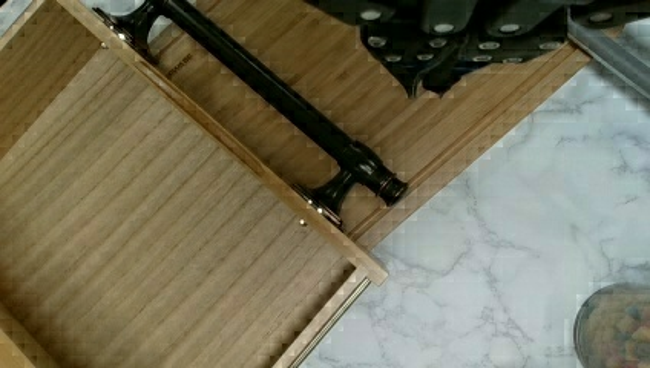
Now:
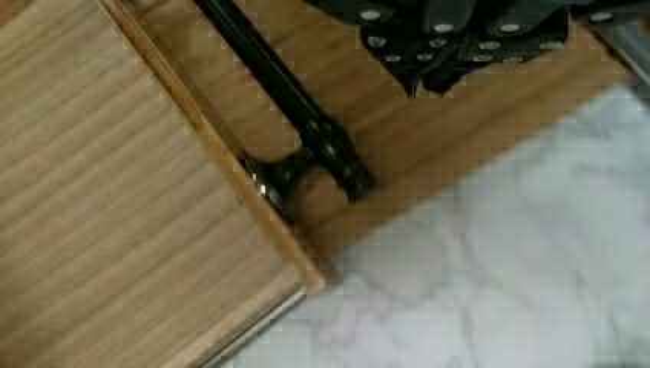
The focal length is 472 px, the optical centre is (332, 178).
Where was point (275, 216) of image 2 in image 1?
[336, 230]
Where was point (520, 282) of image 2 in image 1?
[528, 240]
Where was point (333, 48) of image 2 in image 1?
[339, 76]
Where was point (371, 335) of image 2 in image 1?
[418, 305]
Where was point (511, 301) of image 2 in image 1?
[523, 256]
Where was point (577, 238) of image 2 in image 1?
[565, 196]
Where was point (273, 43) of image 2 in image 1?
[289, 81]
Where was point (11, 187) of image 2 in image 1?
[89, 245]
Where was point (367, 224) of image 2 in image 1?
[397, 218]
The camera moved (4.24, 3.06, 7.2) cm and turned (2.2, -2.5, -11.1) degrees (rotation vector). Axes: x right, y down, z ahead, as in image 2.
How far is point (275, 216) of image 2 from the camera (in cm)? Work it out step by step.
Match in image 1: (336, 230)
Lens distortion: small
Without the rotation = (336, 230) rotated by (-2.2, 2.5, 11.1) degrees = (345, 250)
Parallax in x = 345 - 275 = 70 px
Pixels from centre = 345 - 332 = 13 px
Depth = (focal length * move right - pixels from centre * move ahead) / parallax = (472 * 4.24 - 13 * 7.2) / 70 = (2001.28 - 93.6) / 70 = 1907.68 / 70 = 27.3 cm
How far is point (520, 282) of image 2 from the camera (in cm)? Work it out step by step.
Match in image 1: (528, 240)
Lens distortion: small
Without the rotation = (528, 240) rotated by (-2.2, 2.5, 11.1) degrees = (536, 299)
Parallax in y = 299 - 282 = 17 px
Pixels from centre = 299 - 178 = 121 px
Depth = (focal length * move down - pixels from centre * move ahead) / parallax = (472 * 3.06 - 121 * 7.2) / 17 = (1444.32 - 871.2) / 17 = 573.12 / 17 = 33.7 cm
